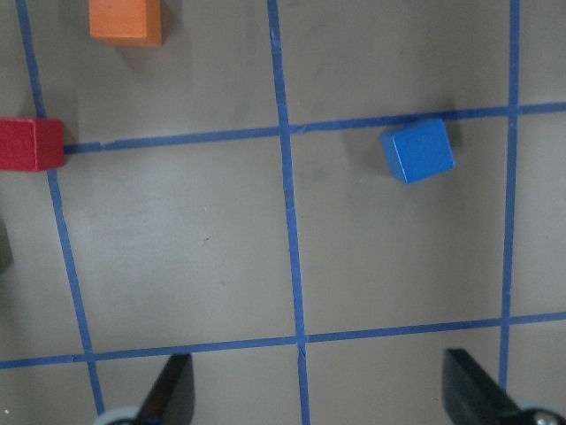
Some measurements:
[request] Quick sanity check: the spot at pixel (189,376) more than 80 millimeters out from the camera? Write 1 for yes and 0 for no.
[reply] 1
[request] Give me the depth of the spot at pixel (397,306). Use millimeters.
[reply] ~472 millimeters.
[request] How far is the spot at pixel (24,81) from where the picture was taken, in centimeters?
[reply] ~41.2 centimeters.
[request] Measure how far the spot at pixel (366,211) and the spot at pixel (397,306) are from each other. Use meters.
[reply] ~0.120 meters.
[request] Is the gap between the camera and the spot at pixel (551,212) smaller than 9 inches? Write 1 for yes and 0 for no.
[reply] 0
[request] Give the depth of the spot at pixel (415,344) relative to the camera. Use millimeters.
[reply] ~483 millimeters.
